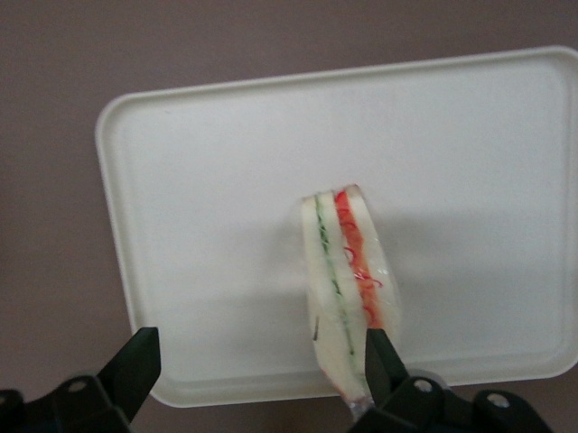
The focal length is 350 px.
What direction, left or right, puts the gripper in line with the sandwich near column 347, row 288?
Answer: right
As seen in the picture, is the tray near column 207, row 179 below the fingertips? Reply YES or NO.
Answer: NO
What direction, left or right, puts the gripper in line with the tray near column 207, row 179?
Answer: left
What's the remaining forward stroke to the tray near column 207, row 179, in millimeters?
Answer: 132 mm
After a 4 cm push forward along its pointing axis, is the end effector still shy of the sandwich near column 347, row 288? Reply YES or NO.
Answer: YES
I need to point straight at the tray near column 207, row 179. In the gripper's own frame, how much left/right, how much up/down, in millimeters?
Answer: 55 mm left / 65 mm up
